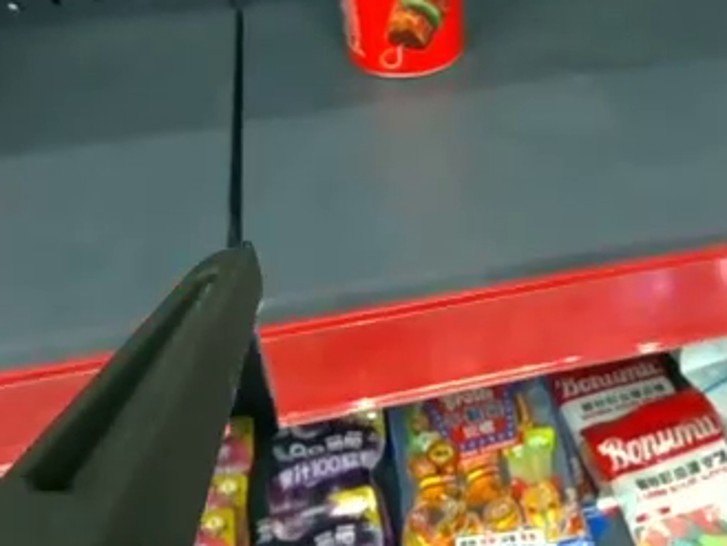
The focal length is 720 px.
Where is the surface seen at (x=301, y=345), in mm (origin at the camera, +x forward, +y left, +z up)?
(274, 22, -28)

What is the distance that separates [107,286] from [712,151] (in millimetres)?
267

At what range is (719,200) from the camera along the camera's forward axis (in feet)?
0.944

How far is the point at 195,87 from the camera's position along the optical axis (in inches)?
16.51

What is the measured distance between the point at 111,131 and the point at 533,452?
0.430 m

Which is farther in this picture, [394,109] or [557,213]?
[394,109]

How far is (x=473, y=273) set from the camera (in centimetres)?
27.7

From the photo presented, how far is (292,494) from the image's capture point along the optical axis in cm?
65.1

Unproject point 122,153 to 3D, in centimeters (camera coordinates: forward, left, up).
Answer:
(37.7, 11.4, 5.7)

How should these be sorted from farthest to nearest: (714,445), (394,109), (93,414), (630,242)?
(714,445) > (394,109) > (630,242) > (93,414)

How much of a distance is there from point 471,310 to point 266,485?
456 millimetres

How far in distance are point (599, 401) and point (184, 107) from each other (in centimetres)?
45.7

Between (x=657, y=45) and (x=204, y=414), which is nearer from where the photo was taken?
(x=204, y=414)

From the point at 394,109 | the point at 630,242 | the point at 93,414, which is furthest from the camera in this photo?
the point at 394,109

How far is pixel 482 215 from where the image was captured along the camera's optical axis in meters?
0.303

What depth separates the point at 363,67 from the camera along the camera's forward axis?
406 millimetres

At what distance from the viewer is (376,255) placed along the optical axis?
292mm

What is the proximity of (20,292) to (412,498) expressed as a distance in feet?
1.297

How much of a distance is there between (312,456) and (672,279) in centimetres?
46.7

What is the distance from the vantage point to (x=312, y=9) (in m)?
0.478

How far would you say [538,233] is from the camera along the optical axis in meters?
0.289

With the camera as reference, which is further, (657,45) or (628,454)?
(628,454)

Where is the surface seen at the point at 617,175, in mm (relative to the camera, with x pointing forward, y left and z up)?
(311, -114, 43)
